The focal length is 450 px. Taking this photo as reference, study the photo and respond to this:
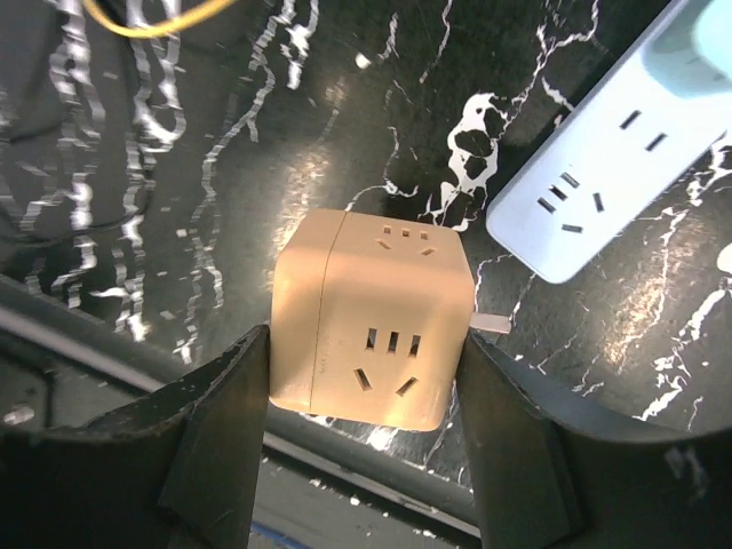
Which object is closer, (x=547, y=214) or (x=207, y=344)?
(x=547, y=214)

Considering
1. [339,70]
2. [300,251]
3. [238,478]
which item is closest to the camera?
[238,478]

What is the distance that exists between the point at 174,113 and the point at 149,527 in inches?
8.28

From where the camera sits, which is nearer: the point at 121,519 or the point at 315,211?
the point at 121,519

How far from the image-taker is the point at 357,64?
201 mm

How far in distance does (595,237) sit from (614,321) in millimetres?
60

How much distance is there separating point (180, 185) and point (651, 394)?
0.27 metres

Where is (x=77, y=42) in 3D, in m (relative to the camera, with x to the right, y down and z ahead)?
(-0.149, -0.120, 0.224)

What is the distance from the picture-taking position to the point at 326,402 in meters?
0.14

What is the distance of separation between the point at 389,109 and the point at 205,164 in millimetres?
100

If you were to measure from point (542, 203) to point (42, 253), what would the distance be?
0.29 m

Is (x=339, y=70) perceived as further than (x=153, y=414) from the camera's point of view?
Yes

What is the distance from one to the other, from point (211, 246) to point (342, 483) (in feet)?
0.56

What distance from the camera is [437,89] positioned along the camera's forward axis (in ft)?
0.65

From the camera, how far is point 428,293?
125 mm

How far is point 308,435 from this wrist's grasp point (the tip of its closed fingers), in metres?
0.16

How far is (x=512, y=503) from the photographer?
90 mm

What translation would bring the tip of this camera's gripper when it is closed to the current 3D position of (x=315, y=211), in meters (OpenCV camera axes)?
(-0.019, -0.044, 0.015)

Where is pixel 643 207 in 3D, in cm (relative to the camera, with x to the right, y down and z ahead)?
(10.5, -2.8, 17.1)

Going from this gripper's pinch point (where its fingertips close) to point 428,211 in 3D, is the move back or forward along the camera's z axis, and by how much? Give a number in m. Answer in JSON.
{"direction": "forward", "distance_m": 0.067}

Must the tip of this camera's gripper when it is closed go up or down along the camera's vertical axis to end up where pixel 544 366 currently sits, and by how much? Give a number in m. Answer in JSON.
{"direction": "down", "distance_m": 0.026}

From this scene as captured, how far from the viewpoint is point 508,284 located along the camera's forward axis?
0.22m

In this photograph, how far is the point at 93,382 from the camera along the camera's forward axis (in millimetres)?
297

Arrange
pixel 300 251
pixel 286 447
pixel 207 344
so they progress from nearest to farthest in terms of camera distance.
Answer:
pixel 300 251 → pixel 207 344 → pixel 286 447

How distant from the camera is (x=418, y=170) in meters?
0.21

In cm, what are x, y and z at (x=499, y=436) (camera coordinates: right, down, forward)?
(2.9, 3.5, 9.9)

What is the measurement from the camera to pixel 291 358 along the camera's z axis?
13.3cm
